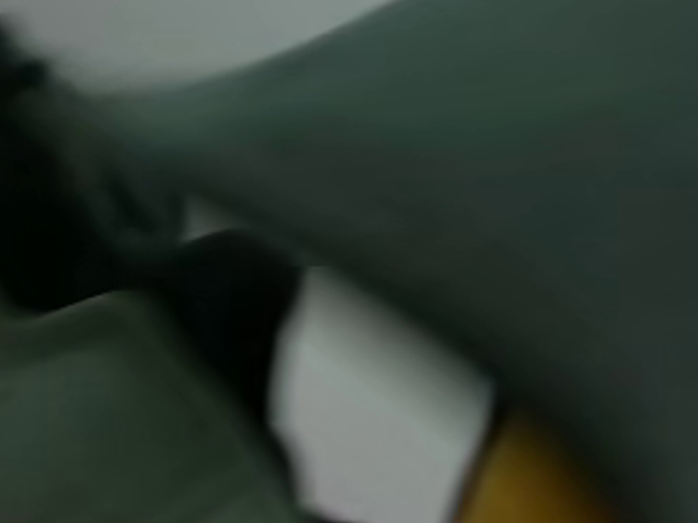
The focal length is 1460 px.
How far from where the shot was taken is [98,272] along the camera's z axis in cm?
45.6

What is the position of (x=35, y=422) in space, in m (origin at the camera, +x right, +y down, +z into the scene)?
(-0.091, 0.047, 0.422)

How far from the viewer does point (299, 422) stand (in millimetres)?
768

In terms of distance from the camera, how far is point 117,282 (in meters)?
0.446

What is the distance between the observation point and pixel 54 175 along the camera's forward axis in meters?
0.488

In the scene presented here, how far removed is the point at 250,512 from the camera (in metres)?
0.415

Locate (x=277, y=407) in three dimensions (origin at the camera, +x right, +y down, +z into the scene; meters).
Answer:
(-0.022, 0.045, 0.448)

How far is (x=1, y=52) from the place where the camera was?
0.575 m

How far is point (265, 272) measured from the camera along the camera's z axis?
0.423 meters

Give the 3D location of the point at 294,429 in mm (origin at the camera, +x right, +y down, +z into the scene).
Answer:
(-29, 88, 766)

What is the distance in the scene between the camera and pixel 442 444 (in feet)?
2.390

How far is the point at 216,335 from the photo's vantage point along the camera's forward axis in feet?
1.378
